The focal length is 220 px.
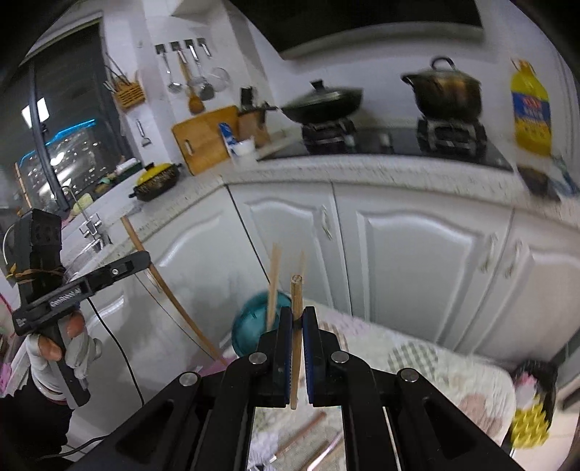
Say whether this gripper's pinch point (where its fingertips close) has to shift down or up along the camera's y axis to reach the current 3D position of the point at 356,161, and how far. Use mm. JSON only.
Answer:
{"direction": "up", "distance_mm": 254}

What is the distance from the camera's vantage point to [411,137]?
54.9 centimetres

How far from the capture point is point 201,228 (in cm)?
76.4

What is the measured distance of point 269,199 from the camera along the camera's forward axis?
712 millimetres

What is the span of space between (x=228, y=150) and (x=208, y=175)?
0.898 feet

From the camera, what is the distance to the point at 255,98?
862mm

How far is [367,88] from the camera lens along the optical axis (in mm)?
726

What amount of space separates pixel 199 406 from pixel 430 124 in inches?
30.97

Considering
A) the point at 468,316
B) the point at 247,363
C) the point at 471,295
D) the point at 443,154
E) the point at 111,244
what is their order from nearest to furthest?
the point at 247,363 → the point at 443,154 → the point at 471,295 → the point at 468,316 → the point at 111,244

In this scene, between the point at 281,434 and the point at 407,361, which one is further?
the point at 407,361

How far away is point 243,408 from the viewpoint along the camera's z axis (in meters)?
0.054

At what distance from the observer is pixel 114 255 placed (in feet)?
1.653

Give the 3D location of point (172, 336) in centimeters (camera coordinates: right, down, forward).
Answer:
(-46.7, 31.1, 74.3)

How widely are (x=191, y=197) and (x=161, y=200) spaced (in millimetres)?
206

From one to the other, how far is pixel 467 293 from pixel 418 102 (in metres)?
0.557

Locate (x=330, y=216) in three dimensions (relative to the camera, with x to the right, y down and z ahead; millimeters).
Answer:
(104, -112, 606)

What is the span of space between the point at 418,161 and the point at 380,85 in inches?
24.32

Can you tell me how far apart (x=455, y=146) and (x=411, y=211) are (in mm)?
251

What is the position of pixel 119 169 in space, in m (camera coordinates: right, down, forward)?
(-0.919, -0.468, 0.857)

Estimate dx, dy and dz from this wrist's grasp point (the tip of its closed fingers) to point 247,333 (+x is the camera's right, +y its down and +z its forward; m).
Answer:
(-0.079, 0.098, 0.239)

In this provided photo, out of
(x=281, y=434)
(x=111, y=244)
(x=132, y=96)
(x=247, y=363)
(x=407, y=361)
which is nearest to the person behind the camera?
(x=247, y=363)

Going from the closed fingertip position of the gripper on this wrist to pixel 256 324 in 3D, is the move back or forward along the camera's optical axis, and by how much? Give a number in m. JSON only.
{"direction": "forward", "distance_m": 0.255}

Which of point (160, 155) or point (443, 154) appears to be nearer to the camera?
point (443, 154)

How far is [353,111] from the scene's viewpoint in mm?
644

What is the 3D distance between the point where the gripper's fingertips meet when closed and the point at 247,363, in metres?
0.057

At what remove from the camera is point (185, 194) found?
26.30 inches
